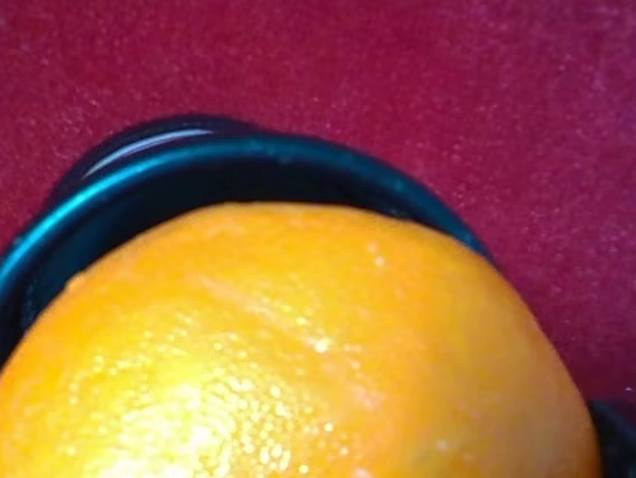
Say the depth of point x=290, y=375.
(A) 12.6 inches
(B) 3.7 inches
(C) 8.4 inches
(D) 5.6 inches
B
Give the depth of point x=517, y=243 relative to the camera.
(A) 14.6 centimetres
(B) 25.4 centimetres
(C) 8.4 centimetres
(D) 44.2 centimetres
B
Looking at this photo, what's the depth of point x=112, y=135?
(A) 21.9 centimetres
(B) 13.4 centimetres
A
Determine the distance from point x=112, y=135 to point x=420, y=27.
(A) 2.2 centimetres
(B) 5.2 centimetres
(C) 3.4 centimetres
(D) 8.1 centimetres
D
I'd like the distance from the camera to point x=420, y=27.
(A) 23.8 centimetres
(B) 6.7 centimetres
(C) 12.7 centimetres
A
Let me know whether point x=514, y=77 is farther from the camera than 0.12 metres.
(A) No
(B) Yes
B
